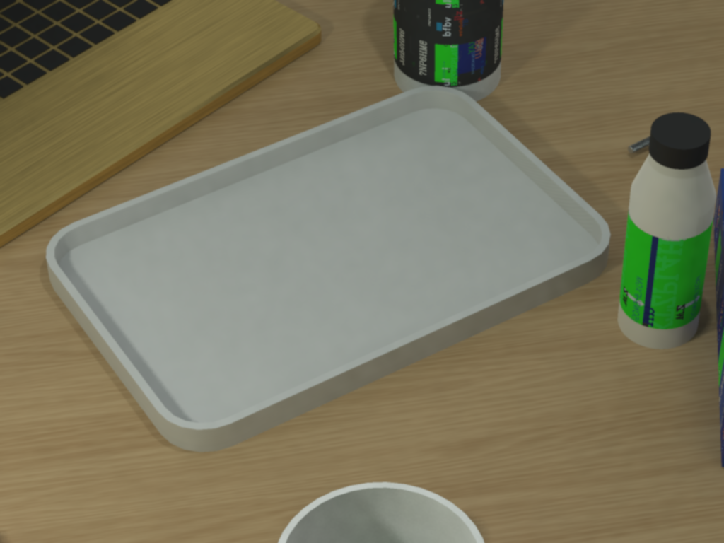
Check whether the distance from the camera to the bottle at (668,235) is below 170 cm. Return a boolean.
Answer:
True
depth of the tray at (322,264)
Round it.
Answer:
109 cm
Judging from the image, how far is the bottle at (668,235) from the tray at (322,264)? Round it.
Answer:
21 cm
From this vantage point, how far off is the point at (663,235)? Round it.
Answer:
99 cm
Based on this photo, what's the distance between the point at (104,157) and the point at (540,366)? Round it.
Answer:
30 cm
